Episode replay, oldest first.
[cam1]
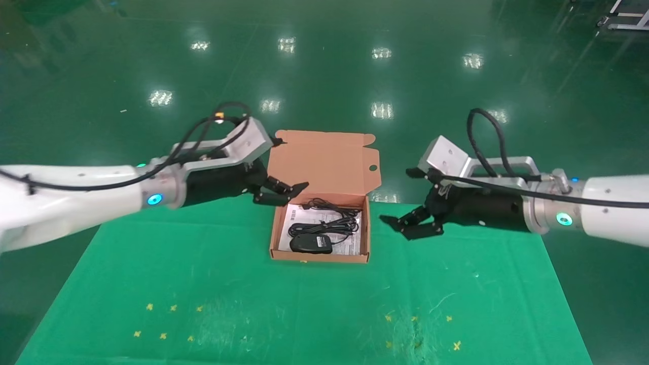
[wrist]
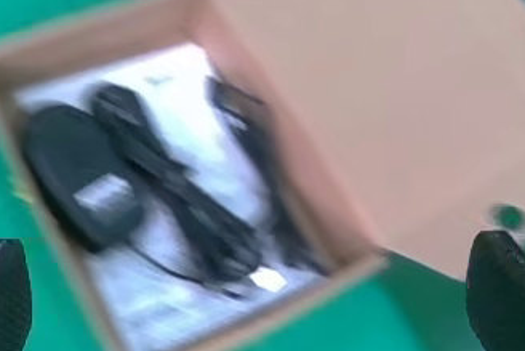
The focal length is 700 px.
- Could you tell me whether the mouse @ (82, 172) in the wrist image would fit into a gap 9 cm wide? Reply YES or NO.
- YES
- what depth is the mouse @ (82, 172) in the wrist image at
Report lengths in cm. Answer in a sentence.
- From where the picture was taken, the mouse @ (82, 172) in the wrist image is about 44.7 cm away.
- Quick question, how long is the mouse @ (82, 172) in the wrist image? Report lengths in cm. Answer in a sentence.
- Lengthwise, the mouse @ (82, 172) in the wrist image comes in at around 10.3 cm.
